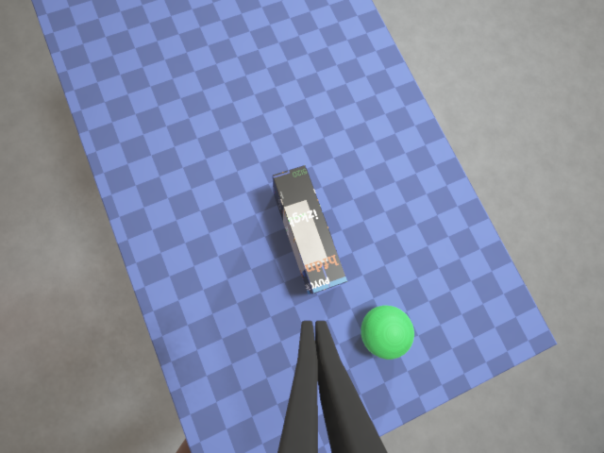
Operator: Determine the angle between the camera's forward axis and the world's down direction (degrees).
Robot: 12
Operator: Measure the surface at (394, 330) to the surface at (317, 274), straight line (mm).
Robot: 115
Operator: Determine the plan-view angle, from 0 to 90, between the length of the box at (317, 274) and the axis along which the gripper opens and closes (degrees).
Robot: 72
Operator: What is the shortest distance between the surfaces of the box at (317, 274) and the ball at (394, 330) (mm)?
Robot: 52
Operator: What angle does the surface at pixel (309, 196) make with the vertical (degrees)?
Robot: 90
